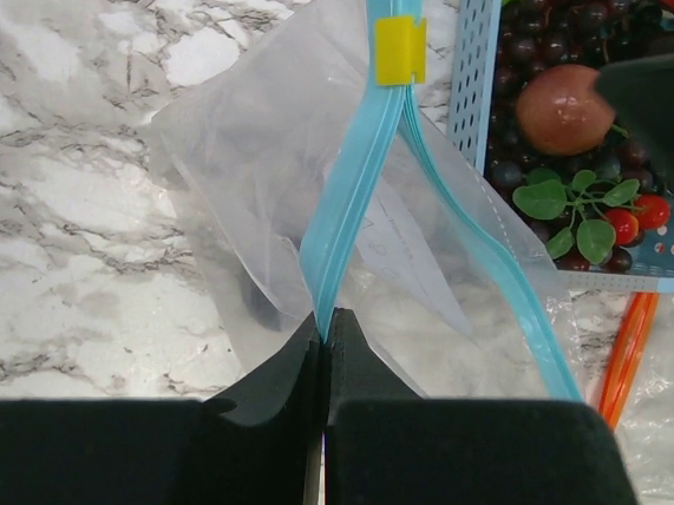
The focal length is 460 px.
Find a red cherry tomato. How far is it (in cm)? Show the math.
Location: (653, 214)
Opposite edges: (652, 195), (652, 228)
Apparent span = 228 - 195 = 33 px
True span ≈ 2.3 cm
Distance from the camera = focal length * true span / apparent span = 460 * 2.3 / 33 = 32.1 cm
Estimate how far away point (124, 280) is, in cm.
33.6
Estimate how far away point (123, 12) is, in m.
0.315
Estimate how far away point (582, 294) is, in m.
0.404
